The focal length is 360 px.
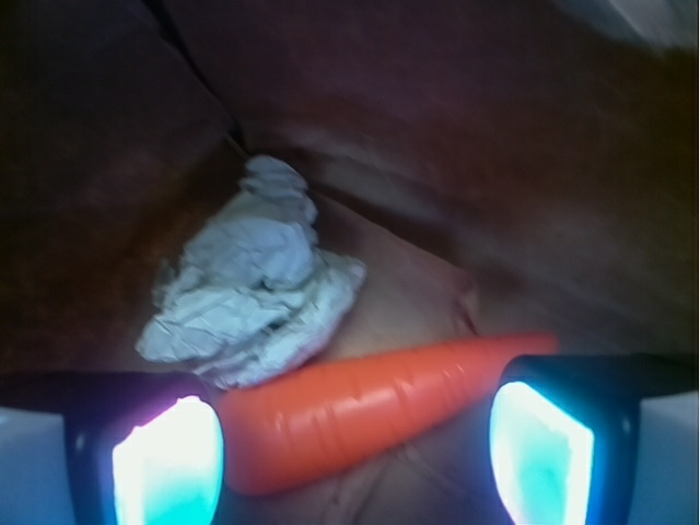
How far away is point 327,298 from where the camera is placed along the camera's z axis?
0.099 meters

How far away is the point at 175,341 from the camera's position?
0.278ft

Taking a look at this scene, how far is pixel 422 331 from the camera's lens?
113mm

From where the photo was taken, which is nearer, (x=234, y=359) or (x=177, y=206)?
(x=234, y=359)

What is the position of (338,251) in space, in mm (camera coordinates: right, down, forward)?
(2, -6, 124)

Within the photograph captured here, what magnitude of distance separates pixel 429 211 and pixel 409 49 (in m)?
0.056

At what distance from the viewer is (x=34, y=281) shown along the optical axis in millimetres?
103

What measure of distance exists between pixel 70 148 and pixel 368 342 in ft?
0.335

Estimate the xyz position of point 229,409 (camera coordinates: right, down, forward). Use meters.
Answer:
(-0.027, 0.037, 0.093)

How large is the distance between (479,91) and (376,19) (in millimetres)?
29

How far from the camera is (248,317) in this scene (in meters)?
0.090

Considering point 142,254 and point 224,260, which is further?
point 142,254

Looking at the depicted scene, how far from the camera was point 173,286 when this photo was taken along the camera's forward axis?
9.0cm

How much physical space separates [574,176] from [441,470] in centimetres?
9.0

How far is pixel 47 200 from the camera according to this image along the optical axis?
0.315 ft

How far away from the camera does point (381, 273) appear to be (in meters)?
0.120

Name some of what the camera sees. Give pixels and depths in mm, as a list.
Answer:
- orange toy carrot [383, 399]: 91 mm
- white paper [253, 279]: 95 mm
